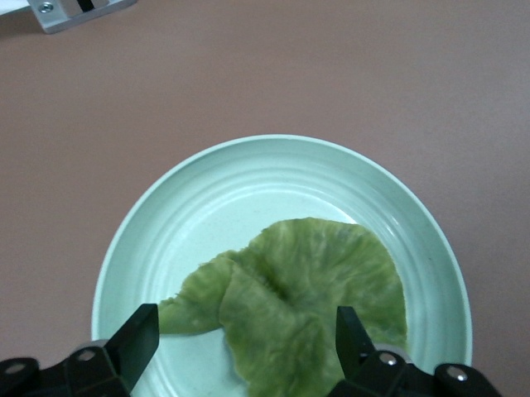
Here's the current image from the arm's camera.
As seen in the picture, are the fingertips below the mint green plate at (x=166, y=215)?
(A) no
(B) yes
B
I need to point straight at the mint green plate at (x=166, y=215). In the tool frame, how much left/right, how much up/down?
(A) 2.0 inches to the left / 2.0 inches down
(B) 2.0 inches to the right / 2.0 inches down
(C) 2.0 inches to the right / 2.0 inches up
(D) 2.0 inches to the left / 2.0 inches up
D
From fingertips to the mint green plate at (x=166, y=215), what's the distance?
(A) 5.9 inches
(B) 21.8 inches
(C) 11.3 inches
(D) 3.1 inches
D
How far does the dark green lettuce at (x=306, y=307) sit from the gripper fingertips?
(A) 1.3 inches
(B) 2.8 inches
A
